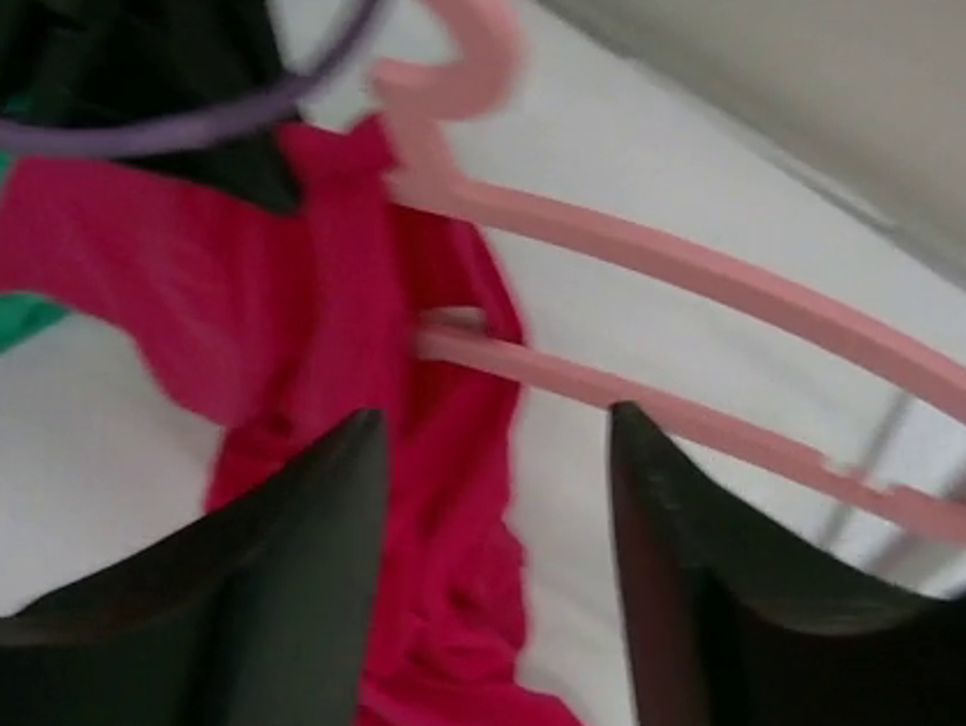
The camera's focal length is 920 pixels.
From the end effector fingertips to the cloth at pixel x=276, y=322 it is 22.2 centimetres.
